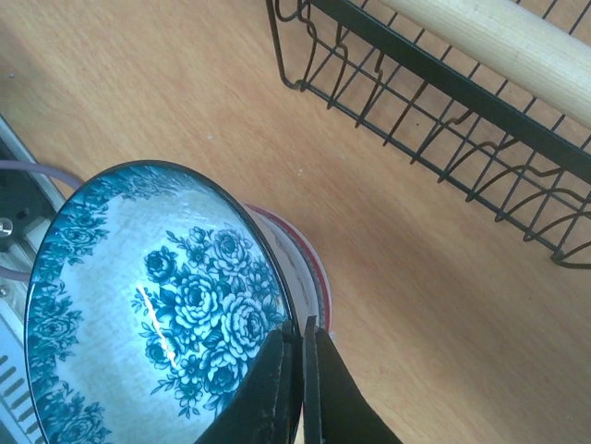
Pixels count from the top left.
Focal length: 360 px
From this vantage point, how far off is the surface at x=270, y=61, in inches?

Approximately 12.7in.

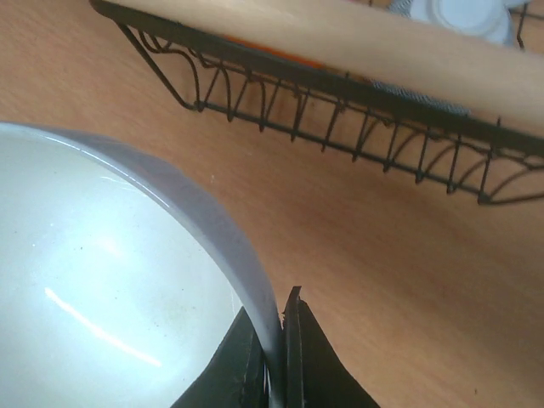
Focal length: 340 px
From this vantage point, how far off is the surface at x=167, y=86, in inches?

Approximately 11.7in.

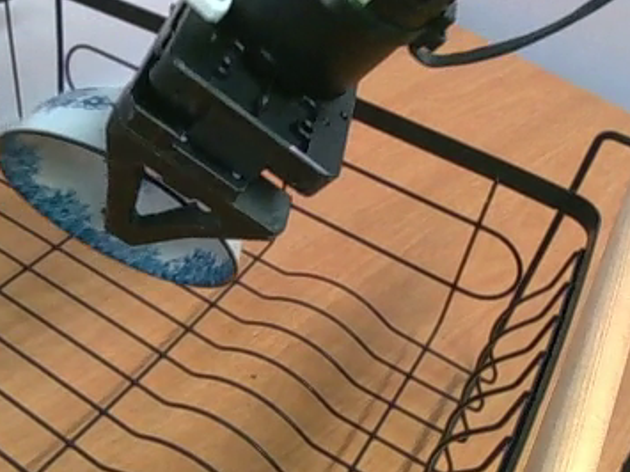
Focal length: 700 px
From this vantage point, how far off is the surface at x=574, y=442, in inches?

Approximately 8.3in.

